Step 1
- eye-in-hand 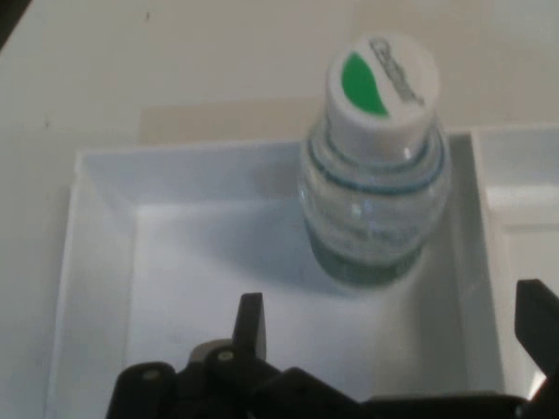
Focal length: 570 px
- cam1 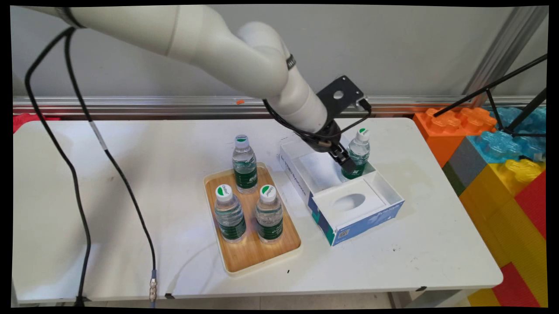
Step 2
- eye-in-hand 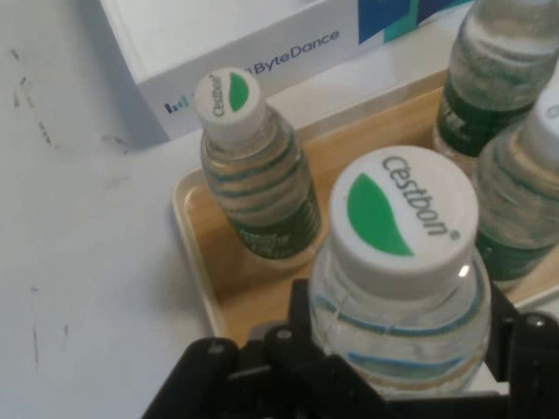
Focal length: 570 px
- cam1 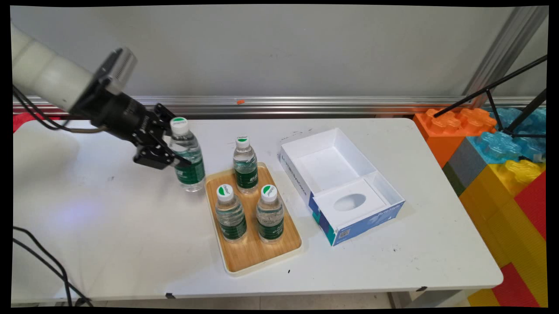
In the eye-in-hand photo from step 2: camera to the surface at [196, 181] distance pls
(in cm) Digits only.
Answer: 46.0
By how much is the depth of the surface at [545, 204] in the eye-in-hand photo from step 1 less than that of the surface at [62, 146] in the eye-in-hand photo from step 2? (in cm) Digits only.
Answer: 16.9
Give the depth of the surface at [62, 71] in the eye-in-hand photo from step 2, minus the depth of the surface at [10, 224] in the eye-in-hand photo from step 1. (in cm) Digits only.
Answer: 16.5
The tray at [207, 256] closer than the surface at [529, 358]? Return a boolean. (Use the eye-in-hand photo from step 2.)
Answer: False
